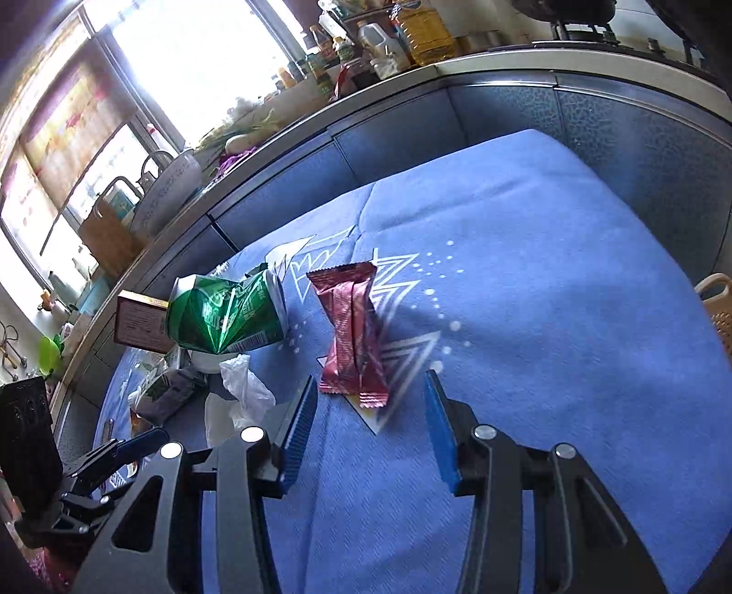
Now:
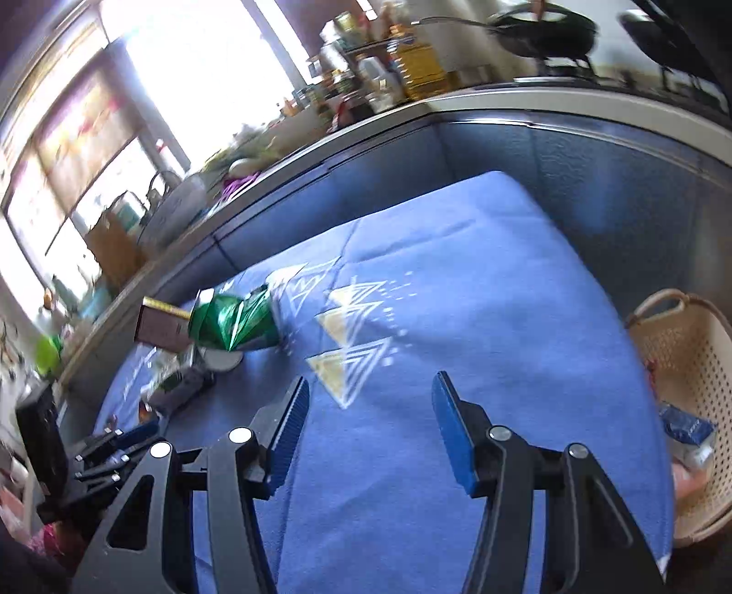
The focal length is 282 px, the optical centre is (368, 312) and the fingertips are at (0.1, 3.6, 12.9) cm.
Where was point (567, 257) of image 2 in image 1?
[638, 228]
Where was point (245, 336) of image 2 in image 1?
[238, 331]
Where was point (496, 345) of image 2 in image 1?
[584, 343]
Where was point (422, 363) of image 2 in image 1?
[493, 369]
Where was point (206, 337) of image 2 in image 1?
[187, 336]
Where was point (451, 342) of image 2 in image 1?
[527, 339]
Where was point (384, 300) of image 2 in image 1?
[421, 279]
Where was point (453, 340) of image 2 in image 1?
[530, 337]
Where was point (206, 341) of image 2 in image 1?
[188, 341]
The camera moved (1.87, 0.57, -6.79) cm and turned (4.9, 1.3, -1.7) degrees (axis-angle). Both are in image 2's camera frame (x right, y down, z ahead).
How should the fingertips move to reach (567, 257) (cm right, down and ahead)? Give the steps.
In image 1: (638, 228)
Lens distortion: too large to triangulate
Depth by eye ≈ 20.1 cm
Right of the camera ≈ 17.8 cm
Down from the camera ≈ -4.9 cm
From the fingertips = (right, down, depth) − fingertips = (17.8, -4.9, 20.1) − (0.1, 3.6, 12.9) = (17.7, -8.5, 7.2) cm
If I closed now, would that point be between the fingertips? no
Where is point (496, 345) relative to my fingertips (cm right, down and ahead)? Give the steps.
In image 1: (584, 343)
Lens distortion: too large to triangulate
Depth by eye ≈ 18.0 cm
Right of the camera ≈ 8.8 cm
Down from the camera ≈ 2.3 cm
From the fingertips = (right, down, depth) − fingertips = (8.8, 2.3, 18.0) − (0.1, 3.6, 12.9) = (8.7, -1.3, 5.1) cm
If I closed now, would that point be between the fingertips? no
